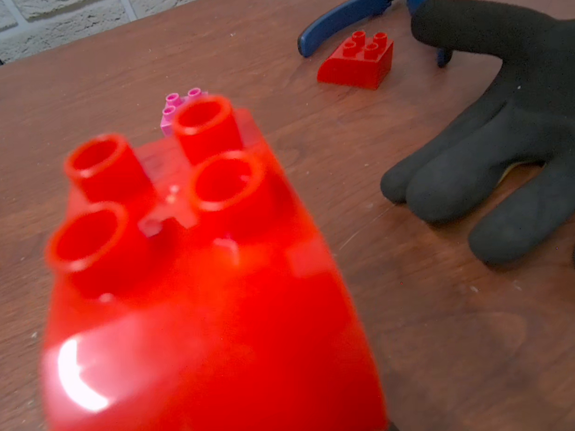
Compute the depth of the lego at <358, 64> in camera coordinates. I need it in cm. 21.7
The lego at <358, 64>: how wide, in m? 0.043
